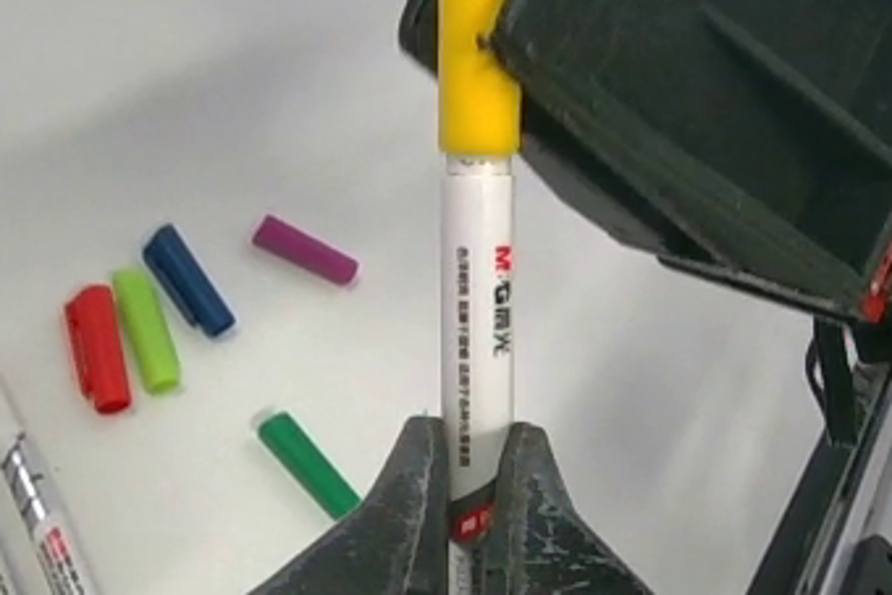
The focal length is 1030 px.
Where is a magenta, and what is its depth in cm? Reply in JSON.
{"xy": [279, 237], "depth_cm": 38.7}
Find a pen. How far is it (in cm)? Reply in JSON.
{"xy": [27, 480], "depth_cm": 28.1}
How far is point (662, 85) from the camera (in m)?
0.141
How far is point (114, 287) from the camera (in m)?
0.338
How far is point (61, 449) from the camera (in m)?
0.299
